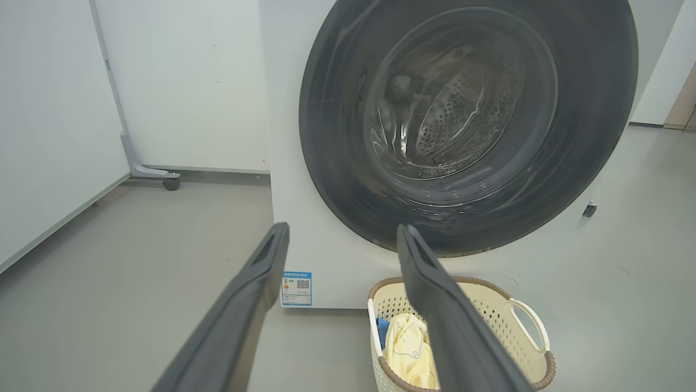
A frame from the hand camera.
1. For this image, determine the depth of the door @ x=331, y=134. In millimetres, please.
around 408 millimetres
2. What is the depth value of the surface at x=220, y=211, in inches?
around 38.6 inches
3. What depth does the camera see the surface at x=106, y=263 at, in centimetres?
around 73.0 centimetres
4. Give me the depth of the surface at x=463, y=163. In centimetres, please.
around 51.4 centimetres
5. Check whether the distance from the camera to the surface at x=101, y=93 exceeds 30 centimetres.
yes
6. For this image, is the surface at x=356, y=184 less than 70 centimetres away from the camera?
yes
